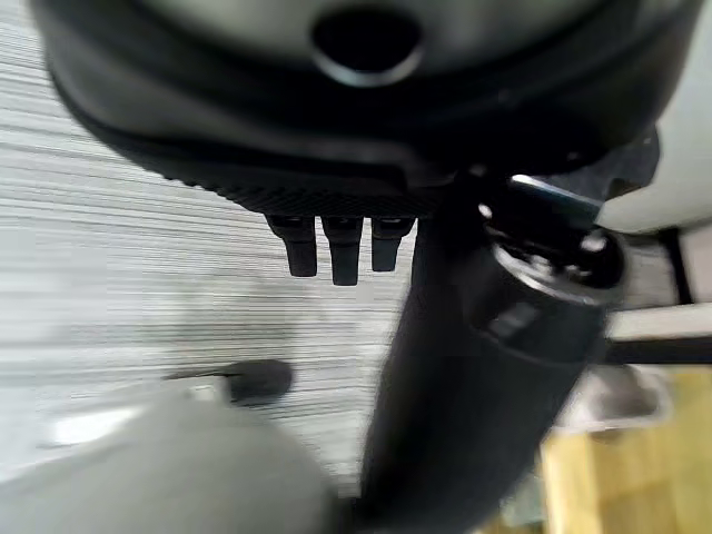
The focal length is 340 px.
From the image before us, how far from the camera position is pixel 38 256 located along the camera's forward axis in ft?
1.483

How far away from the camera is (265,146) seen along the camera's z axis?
0.176 feet

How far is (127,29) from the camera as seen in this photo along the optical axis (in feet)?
0.133

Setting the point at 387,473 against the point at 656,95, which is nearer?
the point at 656,95

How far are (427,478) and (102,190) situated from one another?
600 mm

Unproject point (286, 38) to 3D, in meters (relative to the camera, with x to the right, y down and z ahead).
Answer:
(-0.011, -0.030, 0.041)

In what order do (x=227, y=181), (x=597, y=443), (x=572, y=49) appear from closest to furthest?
(x=572, y=49) → (x=227, y=181) → (x=597, y=443)

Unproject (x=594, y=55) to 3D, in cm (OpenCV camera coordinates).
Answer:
(2.8, -2.9, 4.3)

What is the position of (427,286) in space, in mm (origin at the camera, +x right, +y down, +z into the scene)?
(10, 1, 60)

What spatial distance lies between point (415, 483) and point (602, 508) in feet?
1.589

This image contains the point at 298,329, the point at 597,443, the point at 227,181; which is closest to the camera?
the point at 227,181

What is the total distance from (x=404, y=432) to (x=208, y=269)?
0.524 meters

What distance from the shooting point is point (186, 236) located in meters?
0.516

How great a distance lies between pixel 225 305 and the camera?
1.724 ft

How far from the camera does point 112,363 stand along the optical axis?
47.3 centimetres

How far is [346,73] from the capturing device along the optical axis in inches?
1.77

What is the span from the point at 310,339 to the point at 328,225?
453 mm

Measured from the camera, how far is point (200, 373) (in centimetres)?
50.7

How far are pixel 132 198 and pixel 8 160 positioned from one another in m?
0.155

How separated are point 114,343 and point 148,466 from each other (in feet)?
1.436

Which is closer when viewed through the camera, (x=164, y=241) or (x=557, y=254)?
(x=557, y=254)

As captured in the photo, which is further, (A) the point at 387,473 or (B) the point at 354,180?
(A) the point at 387,473

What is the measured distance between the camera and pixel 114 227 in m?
0.485
